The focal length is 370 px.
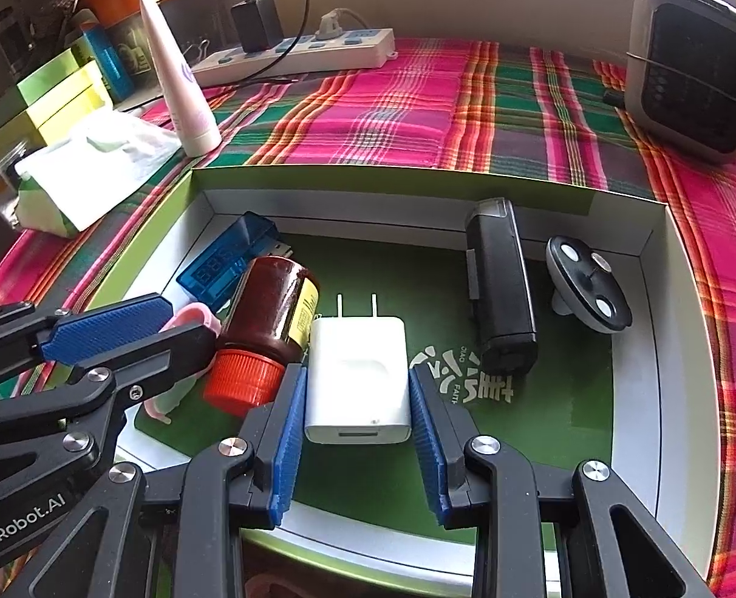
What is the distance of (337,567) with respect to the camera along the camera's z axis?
72 mm

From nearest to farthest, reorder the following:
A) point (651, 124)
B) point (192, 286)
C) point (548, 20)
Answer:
point (192, 286) → point (651, 124) → point (548, 20)

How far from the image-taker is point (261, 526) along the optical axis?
0.218 ft

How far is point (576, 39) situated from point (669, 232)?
37.2 centimetres

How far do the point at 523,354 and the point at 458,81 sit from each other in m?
0.27

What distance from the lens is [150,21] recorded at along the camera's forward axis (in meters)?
0.16

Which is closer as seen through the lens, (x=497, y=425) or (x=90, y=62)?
(x=497, y=425)

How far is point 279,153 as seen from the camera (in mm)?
239

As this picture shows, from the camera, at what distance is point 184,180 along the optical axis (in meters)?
0.18

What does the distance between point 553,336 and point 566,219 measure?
5.2 cm

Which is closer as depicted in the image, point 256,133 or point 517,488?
point 517,488

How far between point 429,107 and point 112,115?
28.8cm

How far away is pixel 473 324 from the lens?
0.14 m

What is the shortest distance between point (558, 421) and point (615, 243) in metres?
0.09

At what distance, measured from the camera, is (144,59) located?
1.399 feet

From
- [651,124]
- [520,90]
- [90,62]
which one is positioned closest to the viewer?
[651,124]

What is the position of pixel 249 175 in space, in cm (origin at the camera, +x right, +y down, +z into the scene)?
(-6.0, -6.3, 17.8)

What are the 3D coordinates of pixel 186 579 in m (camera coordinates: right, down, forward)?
(-0.028, 0.046, 0.042)

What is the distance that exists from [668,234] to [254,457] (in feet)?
0.56

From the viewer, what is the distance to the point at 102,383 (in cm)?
8.2

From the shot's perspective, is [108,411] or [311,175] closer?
[108,411]

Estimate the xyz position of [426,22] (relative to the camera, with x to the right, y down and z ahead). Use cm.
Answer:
(8.2, -36.5, 39.1)

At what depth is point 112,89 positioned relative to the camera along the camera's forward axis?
16.99 inches
